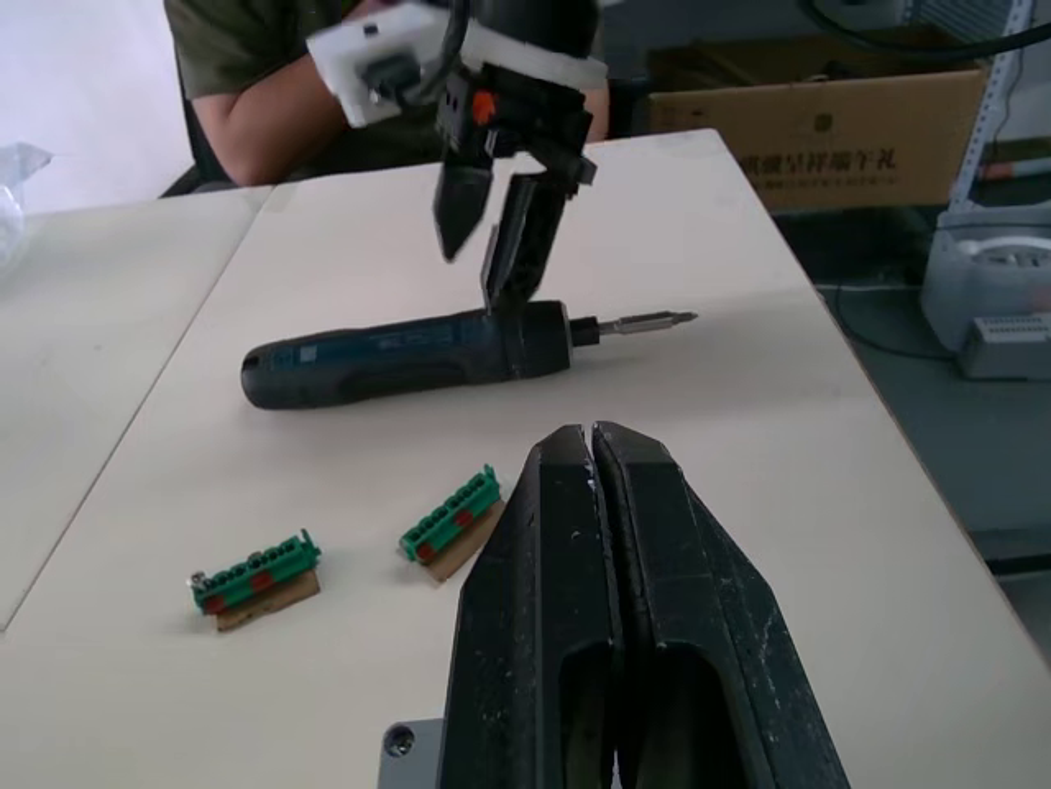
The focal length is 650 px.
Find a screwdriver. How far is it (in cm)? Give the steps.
Location: (352, 365)
Opposite edges: (242, 382), (695, 316)
Size in pixels = √((695 - 242)² + (382 - 316)²) = 458 px
True size ≈ 24.7 cm
Distance from the camera = focal length × true size / size in pixels = 650 × 24.7 / 458 = 35.1 cm
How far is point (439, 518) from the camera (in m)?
0.264
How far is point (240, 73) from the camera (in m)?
0.687
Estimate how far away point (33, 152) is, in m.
0.664
